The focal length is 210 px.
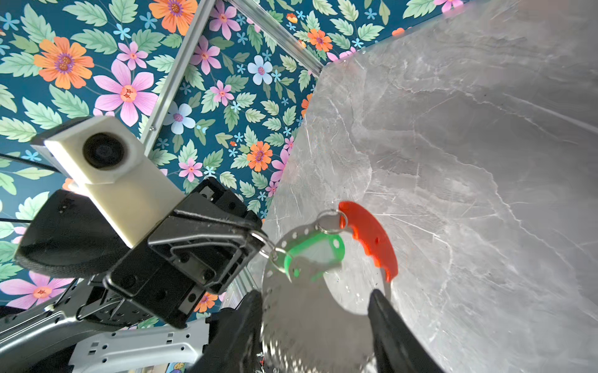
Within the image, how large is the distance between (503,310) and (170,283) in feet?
1.070

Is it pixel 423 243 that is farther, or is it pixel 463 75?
pixel 463 75

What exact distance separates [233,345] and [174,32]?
76.8cm

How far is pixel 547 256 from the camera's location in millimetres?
217

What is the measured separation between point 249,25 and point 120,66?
0.376 meters

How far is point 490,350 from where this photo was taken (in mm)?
227

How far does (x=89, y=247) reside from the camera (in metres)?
0.178

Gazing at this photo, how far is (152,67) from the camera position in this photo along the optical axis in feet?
1.875

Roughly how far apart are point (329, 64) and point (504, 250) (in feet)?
2.293

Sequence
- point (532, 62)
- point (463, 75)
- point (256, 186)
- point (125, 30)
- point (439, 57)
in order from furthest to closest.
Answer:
point (256, 186)
point (125, 30)
point (439, 57)
point (463, 75)
point (532, 62)

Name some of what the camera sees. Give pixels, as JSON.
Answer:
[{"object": "red segment", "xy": [372, 238]}]

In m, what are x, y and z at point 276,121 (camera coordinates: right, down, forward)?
(-0.137, -0.208, 0.787)

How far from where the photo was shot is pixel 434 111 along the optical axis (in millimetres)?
368

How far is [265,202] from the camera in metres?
0.817

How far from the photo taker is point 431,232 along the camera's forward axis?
0.310m

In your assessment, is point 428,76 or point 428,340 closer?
point 428,340

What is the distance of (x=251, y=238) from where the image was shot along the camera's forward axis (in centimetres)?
12.1

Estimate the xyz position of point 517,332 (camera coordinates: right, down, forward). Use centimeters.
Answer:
(21.0, 14.9, 21.6)
